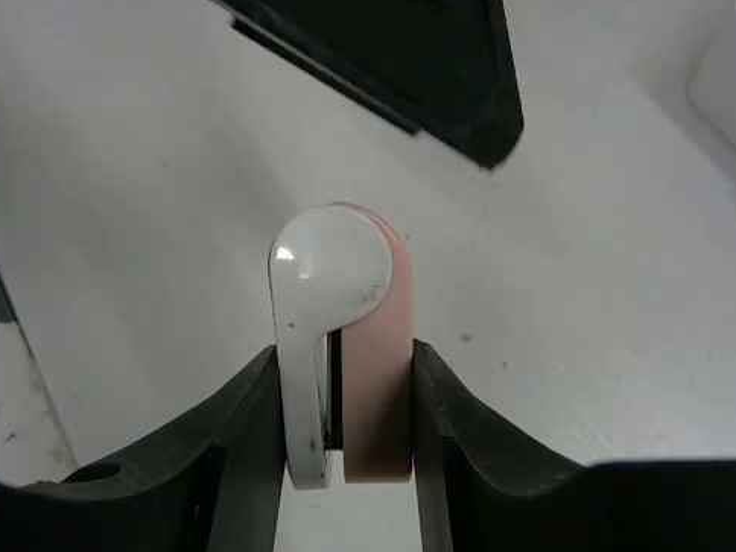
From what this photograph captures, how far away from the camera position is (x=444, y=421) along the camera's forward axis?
0.305 feet

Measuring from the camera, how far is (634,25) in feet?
1.345

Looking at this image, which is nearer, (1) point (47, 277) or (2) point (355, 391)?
(2) point (355, 391)

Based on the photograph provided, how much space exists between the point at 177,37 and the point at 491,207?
26.2cm

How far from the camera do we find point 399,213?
0.360 m

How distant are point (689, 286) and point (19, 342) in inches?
14.84

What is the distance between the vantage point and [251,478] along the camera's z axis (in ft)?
0.335

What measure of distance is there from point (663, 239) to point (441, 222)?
126mm

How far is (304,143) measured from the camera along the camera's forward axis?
38.6 cm

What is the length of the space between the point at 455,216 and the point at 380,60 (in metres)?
0.239

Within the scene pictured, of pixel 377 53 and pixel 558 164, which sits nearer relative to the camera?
pixel 377 53

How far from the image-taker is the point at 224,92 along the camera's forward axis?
0.410m

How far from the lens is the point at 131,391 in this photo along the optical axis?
1.063ft

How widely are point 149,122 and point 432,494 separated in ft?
1.213

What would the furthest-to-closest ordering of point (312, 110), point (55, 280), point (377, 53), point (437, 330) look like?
point (312, 110), point (55, 280), point (437, 330), point (377, 53)

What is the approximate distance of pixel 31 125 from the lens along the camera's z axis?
41.0cm

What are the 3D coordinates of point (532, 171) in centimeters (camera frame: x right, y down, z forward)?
(10.1, -6.4, 36.5)

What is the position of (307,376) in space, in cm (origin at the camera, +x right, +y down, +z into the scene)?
(-1.3, 2.1, 12.9)

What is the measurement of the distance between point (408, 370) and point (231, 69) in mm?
345

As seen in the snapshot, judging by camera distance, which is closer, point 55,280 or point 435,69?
point 435,69

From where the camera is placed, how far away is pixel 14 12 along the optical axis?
1.509 feet

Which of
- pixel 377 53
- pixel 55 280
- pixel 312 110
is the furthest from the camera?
pixel 312 110

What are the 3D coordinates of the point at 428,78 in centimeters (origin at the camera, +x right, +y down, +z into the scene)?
(1.3, -4.1, 12.5)
